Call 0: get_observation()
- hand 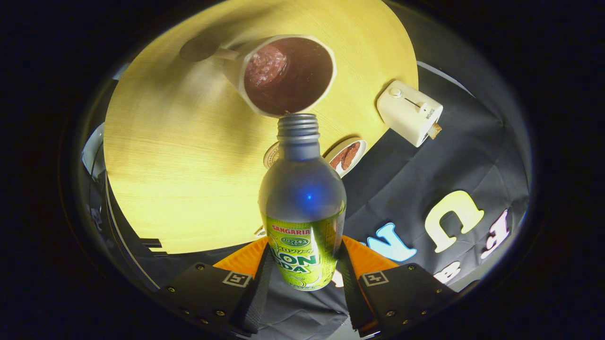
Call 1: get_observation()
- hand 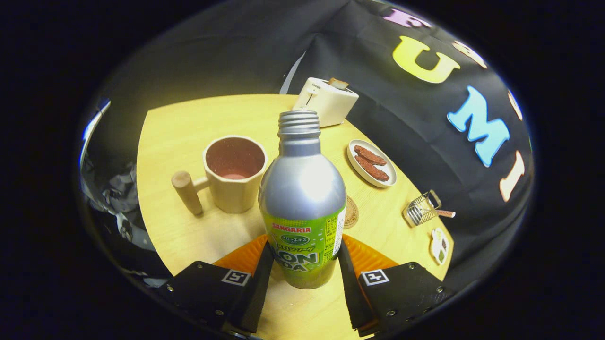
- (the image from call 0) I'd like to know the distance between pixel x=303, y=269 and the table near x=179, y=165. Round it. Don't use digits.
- Eleven inches.
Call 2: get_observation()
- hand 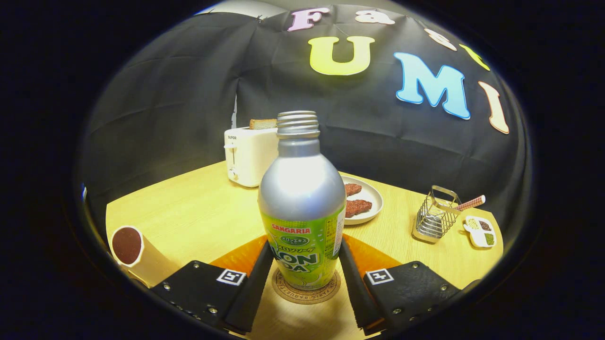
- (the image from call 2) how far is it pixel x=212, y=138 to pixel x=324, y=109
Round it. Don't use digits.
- Twenty-eight inches.
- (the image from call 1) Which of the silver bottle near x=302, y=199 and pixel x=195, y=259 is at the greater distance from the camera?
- Pixel x=195, y=259.
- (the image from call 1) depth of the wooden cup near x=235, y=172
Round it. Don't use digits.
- Eleven inches.
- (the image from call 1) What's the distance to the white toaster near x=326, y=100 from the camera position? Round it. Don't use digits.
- Sixteen inches.
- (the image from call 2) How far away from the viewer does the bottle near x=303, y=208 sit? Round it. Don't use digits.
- Three inches.
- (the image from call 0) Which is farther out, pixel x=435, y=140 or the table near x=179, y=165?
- Pixel x=435, y=140.
